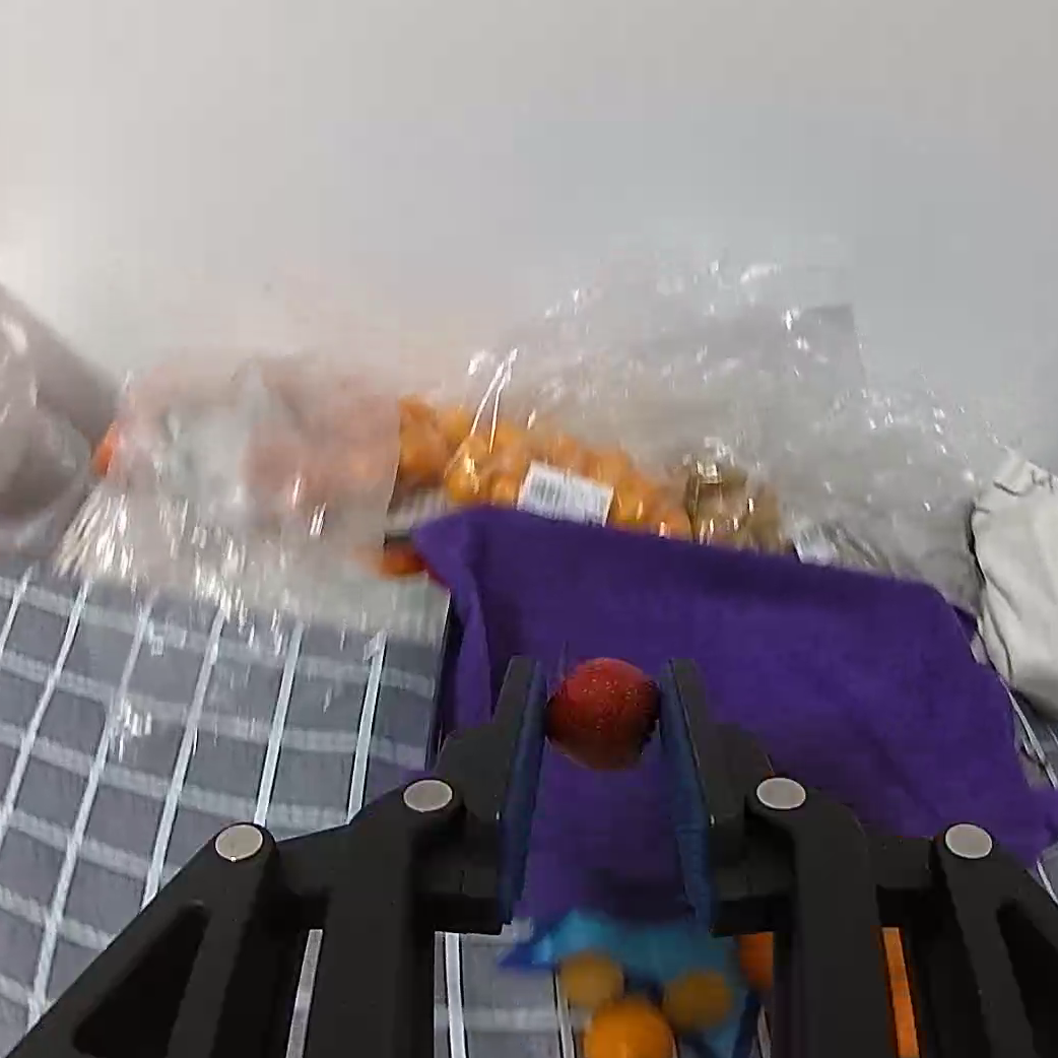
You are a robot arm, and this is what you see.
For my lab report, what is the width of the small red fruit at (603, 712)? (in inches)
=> 0.8in.
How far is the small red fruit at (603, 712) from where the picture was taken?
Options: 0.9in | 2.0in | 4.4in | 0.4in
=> 4.4in
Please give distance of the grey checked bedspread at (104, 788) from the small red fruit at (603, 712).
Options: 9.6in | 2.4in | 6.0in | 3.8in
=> 9.6in
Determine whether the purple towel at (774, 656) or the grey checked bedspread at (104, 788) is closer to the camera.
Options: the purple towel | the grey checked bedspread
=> the grey checked bedspread
